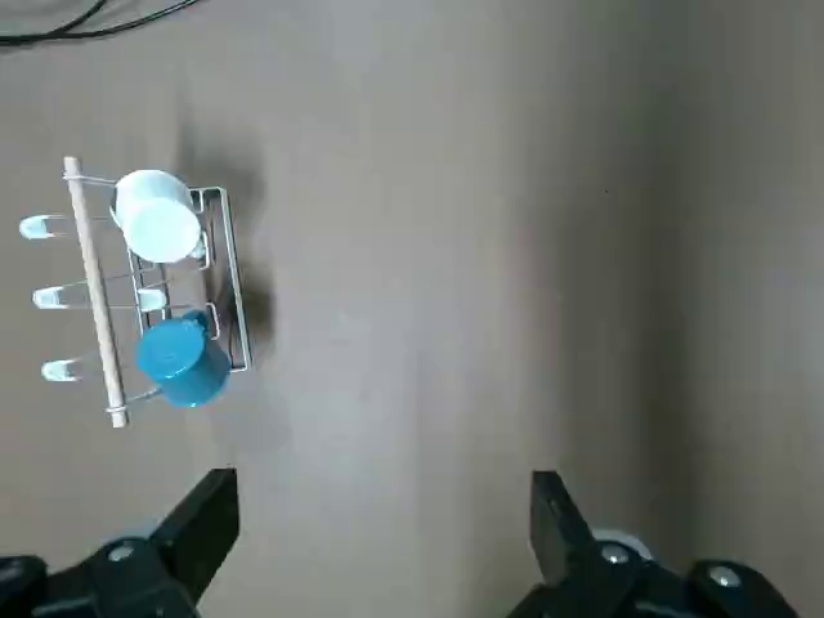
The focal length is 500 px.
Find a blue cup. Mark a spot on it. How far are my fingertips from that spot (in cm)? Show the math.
Where the fingertips would meet: at (387, 478), depth ≈ 15.6 cm
Blue cup: at (187, 363), depth ≈ 47.5 cm
Ahead = object depth - fingertip depth = 47.5 - 15.6 = 31.9 cm
Right of the fingertips ≈ -20.9 cm
Down from the fingertips ≈ -0.5 cm
Total distance = √(ahead² + right² + down²) = √(31.9² + (-20.9)² + (-0.5)²) = 38.1 cm
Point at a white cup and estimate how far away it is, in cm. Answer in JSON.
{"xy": [156, 218], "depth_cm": 45.2}
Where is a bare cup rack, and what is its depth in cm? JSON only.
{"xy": [207, 198], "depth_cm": 61.0}
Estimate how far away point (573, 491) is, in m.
0.636
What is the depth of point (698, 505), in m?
0.628
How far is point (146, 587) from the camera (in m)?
0.082
